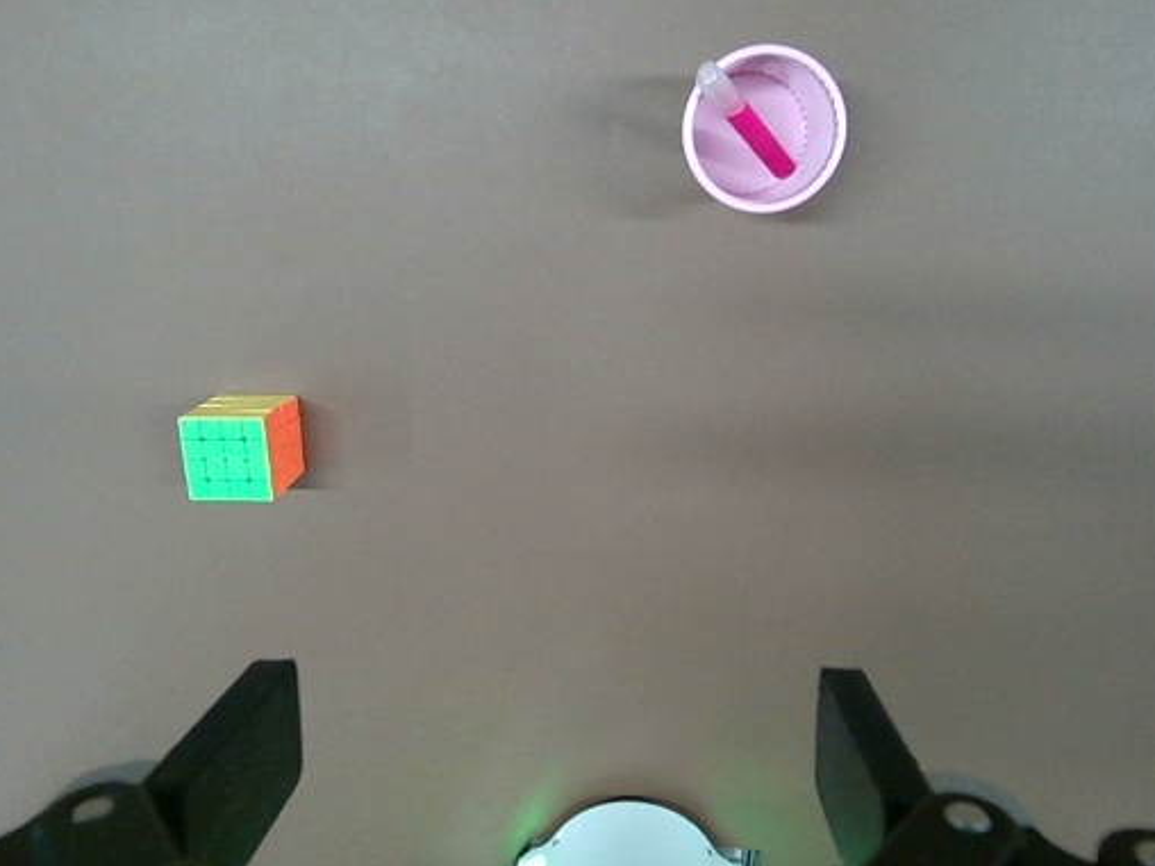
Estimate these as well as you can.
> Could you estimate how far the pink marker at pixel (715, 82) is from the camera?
46.3 cm.
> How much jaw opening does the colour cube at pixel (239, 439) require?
7.6 cm.
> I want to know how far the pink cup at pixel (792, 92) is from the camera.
54.7 cm.
